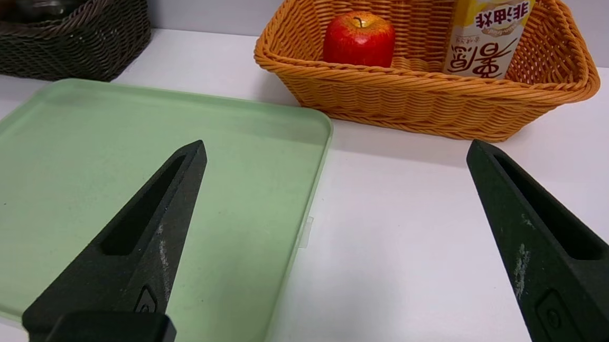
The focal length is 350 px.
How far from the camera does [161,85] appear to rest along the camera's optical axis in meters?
0.459

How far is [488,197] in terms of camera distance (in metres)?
0.113

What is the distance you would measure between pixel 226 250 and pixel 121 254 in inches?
8.43

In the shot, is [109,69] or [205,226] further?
[109,69]

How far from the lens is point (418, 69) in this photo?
426mm

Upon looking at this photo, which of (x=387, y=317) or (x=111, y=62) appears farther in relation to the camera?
(x=111, y=62)

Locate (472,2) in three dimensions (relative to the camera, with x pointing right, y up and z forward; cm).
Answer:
(14.8, 14.8, 29.7)

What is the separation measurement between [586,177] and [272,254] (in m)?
0.309

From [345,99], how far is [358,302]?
0.196m

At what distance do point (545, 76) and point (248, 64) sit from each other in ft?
1.156

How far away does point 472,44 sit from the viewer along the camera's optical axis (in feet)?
1.068

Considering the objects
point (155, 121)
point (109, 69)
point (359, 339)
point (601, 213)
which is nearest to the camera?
point (359, 339)

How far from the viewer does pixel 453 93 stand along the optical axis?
29.0cm

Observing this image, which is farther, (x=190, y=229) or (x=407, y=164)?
(x=407, y=164)

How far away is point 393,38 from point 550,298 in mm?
331

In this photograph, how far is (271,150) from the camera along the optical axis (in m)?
0.369

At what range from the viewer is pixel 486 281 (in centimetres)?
26.4

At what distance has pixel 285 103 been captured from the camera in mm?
422

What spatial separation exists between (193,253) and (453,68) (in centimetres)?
31.2

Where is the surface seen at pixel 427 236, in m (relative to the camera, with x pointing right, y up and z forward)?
(0.105, -0.056, 0.294)

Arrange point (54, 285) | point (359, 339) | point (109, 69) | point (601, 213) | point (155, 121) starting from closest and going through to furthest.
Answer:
point (54, 285) → point (359, 339) → point (601, 213) → point (155, 121) → point (109, 69)

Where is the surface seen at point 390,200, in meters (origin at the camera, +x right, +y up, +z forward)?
(0.080, -0.028, 0.321)

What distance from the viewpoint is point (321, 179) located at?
1.125ft
